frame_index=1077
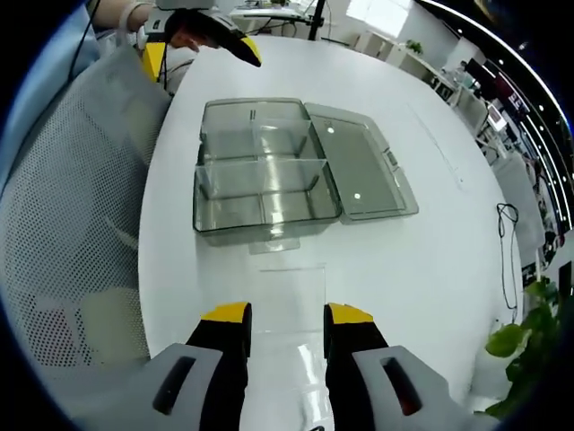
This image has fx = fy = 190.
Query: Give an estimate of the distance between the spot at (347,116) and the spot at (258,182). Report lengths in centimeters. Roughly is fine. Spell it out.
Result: Seventeen centimetres
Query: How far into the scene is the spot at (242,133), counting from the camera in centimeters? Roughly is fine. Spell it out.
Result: Eighteen centimetres
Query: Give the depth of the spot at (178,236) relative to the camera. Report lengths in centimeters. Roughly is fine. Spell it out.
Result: Sixteen centimetres
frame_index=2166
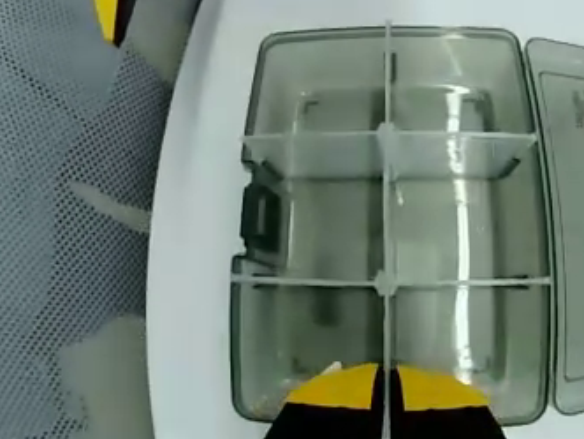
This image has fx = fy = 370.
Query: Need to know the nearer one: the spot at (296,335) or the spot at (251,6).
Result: The spot at (296,335)
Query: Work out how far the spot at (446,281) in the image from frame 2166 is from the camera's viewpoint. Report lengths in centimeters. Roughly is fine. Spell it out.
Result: Fifteen centimetres
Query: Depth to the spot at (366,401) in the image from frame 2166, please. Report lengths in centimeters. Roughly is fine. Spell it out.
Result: Eight centimetres
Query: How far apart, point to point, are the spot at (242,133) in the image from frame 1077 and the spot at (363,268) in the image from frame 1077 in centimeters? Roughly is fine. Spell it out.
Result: Nineteen centimetres
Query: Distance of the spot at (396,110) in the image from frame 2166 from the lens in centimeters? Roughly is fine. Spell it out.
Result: Eighteen centimetres
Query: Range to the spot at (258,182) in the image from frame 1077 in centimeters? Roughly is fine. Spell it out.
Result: Seventeen centimetres
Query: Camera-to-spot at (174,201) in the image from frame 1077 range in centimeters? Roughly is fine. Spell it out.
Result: Seventeen centimetres
